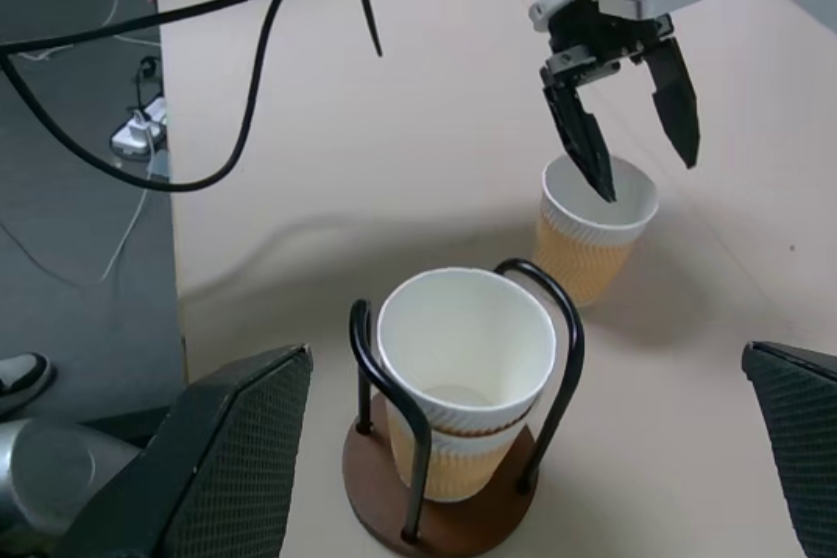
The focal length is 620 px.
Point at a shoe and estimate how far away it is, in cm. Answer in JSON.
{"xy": [7, 384], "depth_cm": 107.1}
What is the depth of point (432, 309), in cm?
27.0
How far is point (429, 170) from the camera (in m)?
0.50
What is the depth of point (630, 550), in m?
0.32
